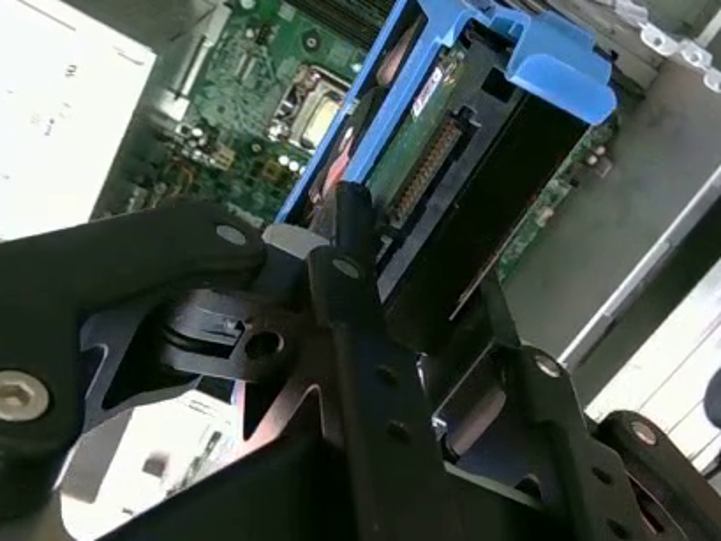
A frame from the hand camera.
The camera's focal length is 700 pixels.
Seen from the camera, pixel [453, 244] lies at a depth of 135 millimeters.
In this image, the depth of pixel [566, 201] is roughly 470 millimeters.
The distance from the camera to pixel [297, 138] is 443 millimeters.
